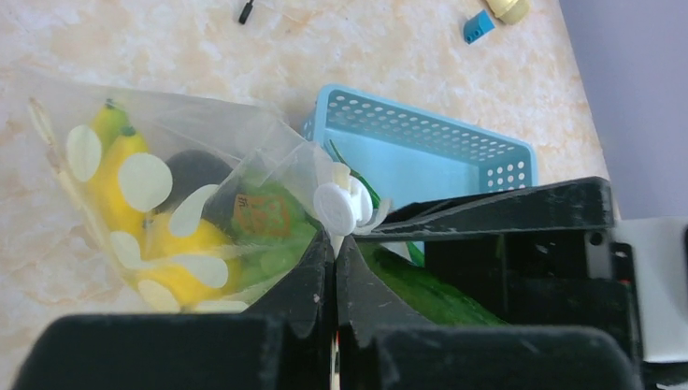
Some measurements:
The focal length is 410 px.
How far does point (381, 92) sit from point (564, 252), in mm? Number only.
368
What's the range from the camera to point (20, 354), in mm? Number only.
308
Which of point (265, 223) or point (430, 261) is the shorter distance from the camera?
point (265, 223)
Please compute the straight-line distance between point (265, 223) and point (20, 354). Give it in mm. Number only.
282
Give me the depth of point (564, 252). Give it in mm. Number only.
190
